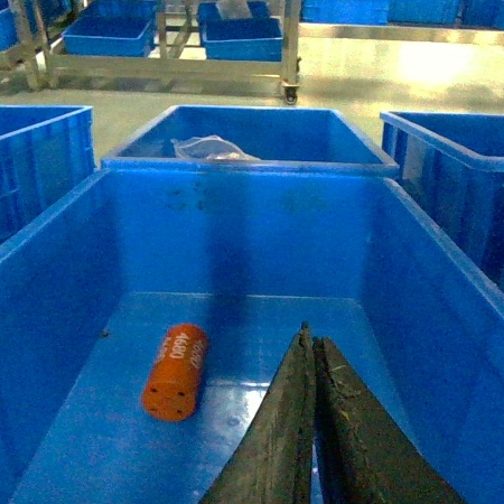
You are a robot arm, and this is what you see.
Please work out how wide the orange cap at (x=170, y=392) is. Best guess: 4.0 cm.
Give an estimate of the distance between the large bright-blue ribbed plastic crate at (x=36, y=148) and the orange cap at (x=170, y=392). About 52.5 cm.
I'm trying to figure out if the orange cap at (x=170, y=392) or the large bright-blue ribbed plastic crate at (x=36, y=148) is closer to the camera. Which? The nearer one is the orange cap.
